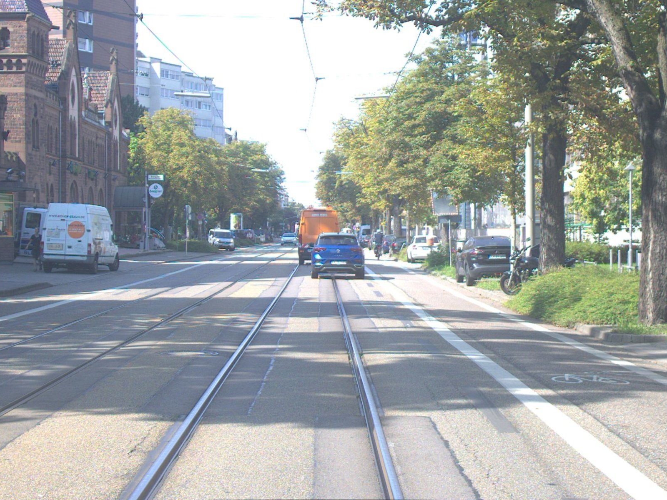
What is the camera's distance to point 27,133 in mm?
70829

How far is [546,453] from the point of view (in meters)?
9.93

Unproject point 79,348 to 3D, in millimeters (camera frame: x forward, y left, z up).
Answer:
(18184, 3235, -1247)

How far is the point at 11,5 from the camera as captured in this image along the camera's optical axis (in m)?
70.7

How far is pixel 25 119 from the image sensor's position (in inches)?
2782

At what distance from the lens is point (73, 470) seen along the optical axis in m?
8.95

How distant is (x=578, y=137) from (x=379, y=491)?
26.7 m

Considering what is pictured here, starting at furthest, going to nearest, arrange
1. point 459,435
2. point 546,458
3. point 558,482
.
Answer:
point 459,435 → point 546,458 → point 558,482

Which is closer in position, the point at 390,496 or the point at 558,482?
the point at 390,496

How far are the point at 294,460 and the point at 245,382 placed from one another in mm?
4952

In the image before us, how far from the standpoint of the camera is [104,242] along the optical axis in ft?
172

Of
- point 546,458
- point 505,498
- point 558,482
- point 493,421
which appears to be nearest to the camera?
point 505,498

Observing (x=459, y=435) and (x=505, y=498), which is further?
(x=459, y=435)

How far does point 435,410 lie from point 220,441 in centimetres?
256

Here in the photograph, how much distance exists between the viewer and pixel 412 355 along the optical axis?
57.3 feet

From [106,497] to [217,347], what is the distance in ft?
33.6

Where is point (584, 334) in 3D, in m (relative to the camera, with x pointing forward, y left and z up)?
(22.64, -3.97, -1.32)

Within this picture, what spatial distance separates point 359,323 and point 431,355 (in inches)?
253

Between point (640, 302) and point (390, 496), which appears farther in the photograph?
point (640, 302)

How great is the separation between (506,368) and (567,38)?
1690 cm

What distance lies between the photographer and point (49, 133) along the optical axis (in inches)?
2855

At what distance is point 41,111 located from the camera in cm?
7091

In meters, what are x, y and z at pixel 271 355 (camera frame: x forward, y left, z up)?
(17.40, 0.75, -1.27)
